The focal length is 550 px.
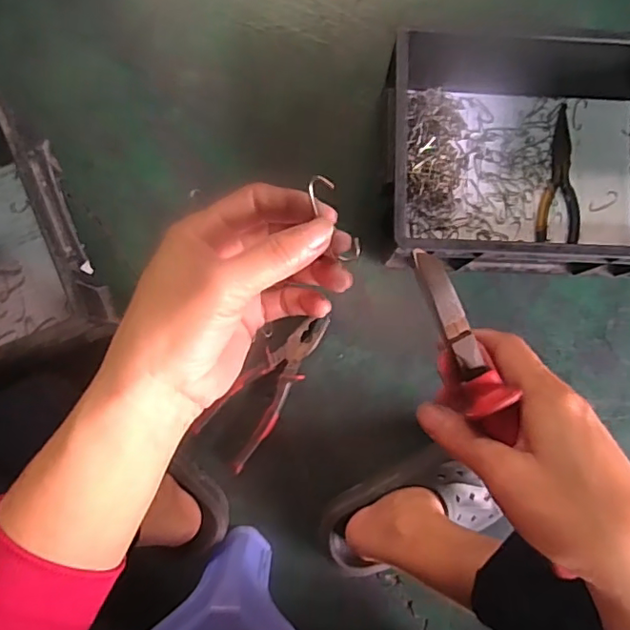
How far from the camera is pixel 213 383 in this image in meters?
0.254

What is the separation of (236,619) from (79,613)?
244 mm

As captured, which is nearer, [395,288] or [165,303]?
[165,303]

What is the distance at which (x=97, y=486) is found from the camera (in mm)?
241

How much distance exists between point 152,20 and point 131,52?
49 mm

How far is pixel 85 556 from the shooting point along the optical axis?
249 millimetres

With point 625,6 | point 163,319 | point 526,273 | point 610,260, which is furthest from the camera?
point 625,6

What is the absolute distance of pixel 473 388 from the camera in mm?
242

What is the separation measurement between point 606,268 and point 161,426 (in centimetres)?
60.8

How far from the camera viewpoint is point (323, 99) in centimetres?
68.0

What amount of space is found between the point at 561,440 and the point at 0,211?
0.657 metres

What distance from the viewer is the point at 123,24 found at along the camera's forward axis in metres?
0.694

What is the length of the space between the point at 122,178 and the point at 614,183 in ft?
1.999

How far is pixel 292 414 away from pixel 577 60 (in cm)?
54.2

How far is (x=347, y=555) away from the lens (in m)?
0.566

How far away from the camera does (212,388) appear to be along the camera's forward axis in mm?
253

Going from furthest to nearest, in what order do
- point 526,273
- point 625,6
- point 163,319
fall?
point 625,6 > point 526,273 > point 163,319

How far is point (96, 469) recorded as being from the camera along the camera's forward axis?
0.782 ft

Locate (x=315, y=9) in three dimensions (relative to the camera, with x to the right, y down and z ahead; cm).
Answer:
(0.1, -37.6, 69.3)

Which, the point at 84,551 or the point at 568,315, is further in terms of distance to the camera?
the point at 568,315

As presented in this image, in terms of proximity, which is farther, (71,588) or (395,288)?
(395,288)

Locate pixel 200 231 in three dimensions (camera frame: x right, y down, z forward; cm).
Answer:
(-5.2, -3.7, 25.2)

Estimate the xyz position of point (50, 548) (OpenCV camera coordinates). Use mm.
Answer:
(-117, 104, 240)
